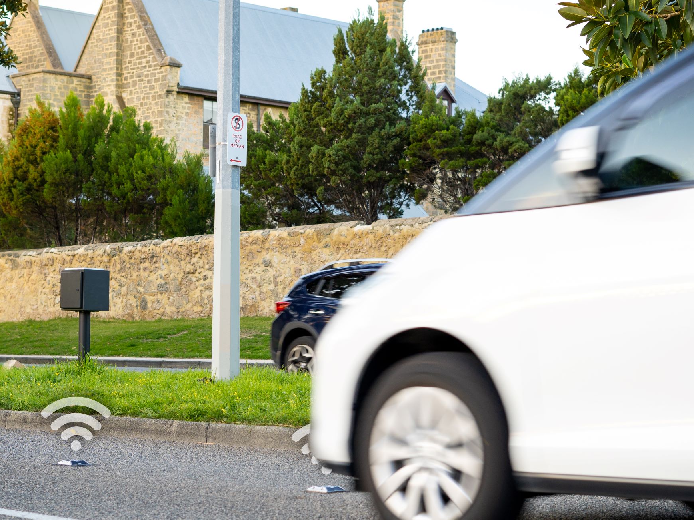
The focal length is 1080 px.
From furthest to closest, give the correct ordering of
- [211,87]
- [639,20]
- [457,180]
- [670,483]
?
[211,87] → [457,180] → [639,20] → [670,483]

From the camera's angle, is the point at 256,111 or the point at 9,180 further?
the point at 256,111

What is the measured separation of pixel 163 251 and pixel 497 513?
21.3m

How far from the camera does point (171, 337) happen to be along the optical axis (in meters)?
21.3

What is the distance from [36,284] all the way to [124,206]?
4.29 metres

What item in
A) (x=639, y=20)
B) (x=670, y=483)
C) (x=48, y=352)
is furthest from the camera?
(x=48, y=352)

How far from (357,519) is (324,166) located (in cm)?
2496

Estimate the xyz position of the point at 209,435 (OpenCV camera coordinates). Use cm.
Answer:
(-110, 139, 852)

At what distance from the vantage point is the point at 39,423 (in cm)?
968

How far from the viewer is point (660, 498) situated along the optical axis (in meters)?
3.78

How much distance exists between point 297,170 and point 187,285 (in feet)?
23.7

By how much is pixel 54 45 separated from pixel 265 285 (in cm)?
2631

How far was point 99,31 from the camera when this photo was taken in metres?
41.9

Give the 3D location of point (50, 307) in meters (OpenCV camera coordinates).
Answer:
(-7.56, 1.20, 27.33)

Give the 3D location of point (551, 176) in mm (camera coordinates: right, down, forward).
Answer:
(801, -325, 4234)

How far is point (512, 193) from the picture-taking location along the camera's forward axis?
171 inches

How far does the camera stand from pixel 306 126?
102 ft

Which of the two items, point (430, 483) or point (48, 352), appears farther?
point (48, 352)

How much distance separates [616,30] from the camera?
7.65 metres

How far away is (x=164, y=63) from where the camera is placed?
129ft

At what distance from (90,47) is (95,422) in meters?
35.6

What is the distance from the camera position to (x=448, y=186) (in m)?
29.8

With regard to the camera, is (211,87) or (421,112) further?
(211,87)
